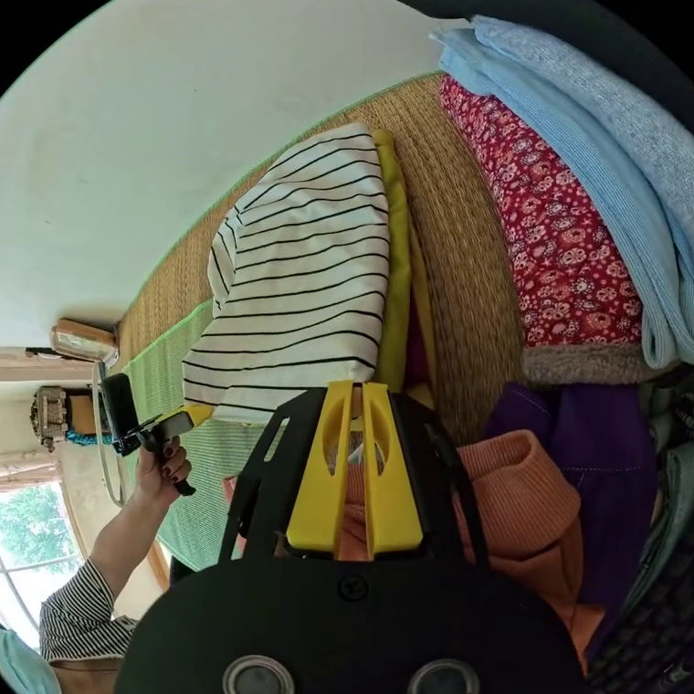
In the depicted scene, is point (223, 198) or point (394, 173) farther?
point (223, 198)

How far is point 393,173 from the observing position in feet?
0.860

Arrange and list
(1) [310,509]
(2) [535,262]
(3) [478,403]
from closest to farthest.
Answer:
(1) [310,509], (2) [535,262], (3) [478,403]

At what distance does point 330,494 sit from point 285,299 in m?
0.244

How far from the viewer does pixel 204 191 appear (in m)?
0.489

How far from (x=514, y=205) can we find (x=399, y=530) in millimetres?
231

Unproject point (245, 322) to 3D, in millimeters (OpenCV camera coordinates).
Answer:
(-123, -32, 298)

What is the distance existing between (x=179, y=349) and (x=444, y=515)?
0.676 metres

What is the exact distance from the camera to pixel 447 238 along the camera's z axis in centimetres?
25.8

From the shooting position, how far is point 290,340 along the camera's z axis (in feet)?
0.866

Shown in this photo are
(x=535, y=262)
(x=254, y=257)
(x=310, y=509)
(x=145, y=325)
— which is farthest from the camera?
(x=145, y=325)

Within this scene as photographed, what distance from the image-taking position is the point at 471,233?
244 mm

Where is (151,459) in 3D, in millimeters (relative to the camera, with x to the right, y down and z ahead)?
(-249, 129, 243)

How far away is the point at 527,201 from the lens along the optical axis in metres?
0.153

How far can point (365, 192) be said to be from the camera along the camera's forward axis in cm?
24.9

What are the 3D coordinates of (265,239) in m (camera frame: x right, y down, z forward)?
(-0.100, -0.135, 0.297)

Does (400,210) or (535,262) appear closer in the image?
(535,262)

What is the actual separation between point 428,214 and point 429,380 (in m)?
0.190

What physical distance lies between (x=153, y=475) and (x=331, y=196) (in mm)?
403

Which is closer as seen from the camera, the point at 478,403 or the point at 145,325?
the point at 478,403

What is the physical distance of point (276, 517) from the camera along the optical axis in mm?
56

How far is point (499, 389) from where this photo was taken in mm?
221

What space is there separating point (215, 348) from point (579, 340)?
36.7 centimetres
